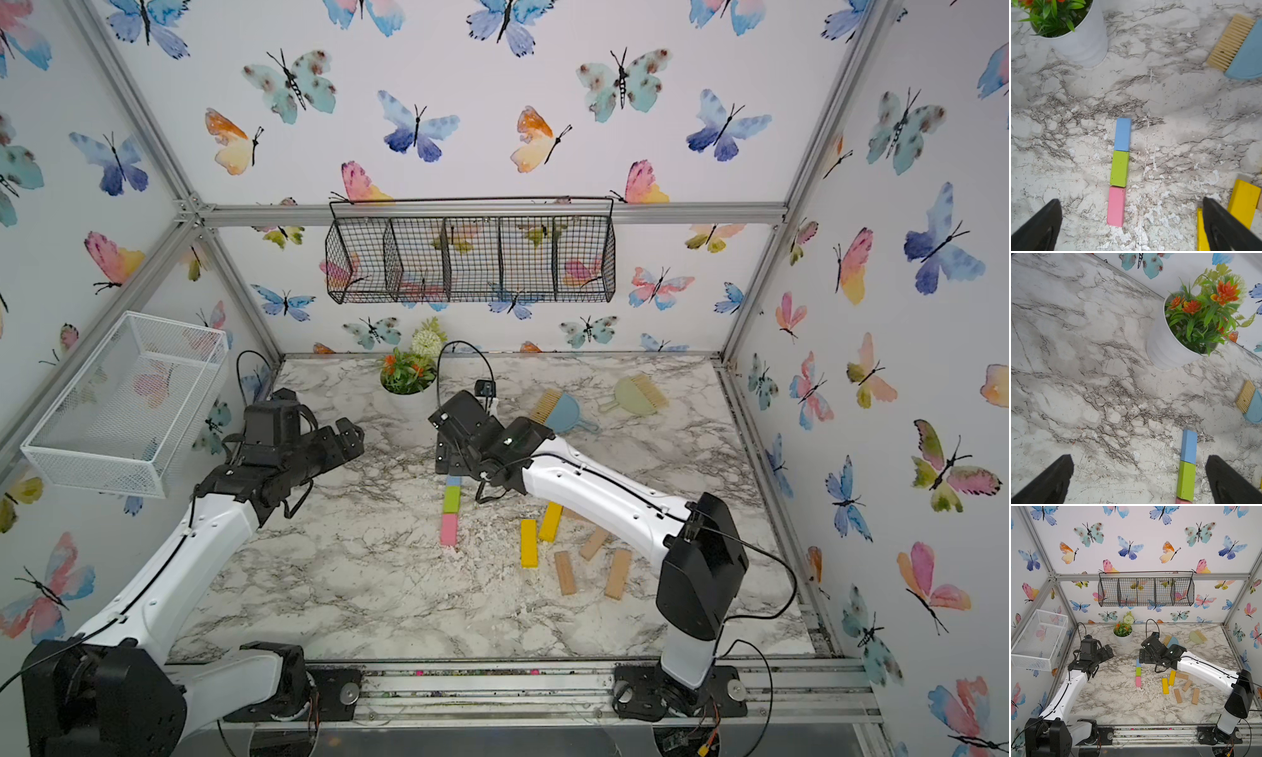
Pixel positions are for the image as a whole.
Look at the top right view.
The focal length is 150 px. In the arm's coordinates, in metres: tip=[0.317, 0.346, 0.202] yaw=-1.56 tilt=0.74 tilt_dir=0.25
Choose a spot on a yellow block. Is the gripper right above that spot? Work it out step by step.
Yellow block: at (1244, 202)
Going straight down, the gripper lands at: (1150, 179)
Error right in the image ≈ 0.144 m
Error up in the image ≈ -0.028 m
Image right, in the arm's axes = (cos(yaw), sin(yaw)) = (cos(-1.56), sin(-1.56)) = (0.011, -1.000)
Image up, in the arm's axes = (-sin(yaw), cos(yaw)) = (1.000, 0.011)
Move = error right × image right + error up × image up = 0.144 × (0.011, -1.000) + (-0.028) × (1.000, 0.011) = (-0.026, -0.144) m
New position = tip + move = (0.317, 0.346) + (-0.026, -0.144) = (0.291, 0.202) m
Length of the move = √((-0.026)² + (-0.144)²) = 0.146 m
Lined up (within 0.02 m)? 0.146 ≥ 0.02, so no
